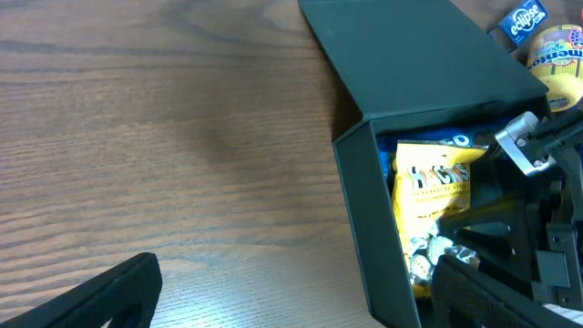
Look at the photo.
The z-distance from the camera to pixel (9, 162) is 10.1 inches.
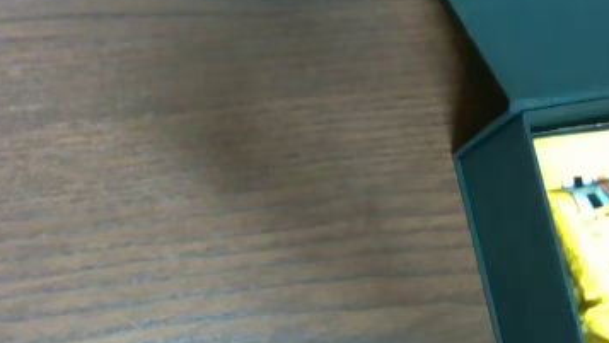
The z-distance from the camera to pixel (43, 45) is 12.2 inches.
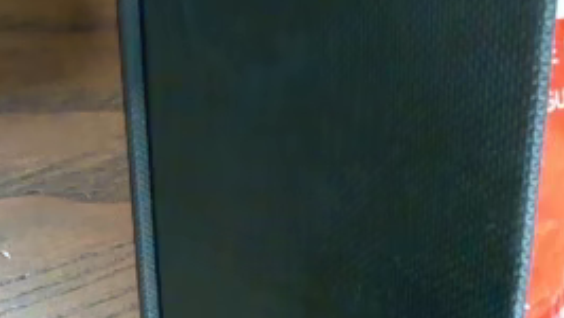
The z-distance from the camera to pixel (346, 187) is 3.3 inches.
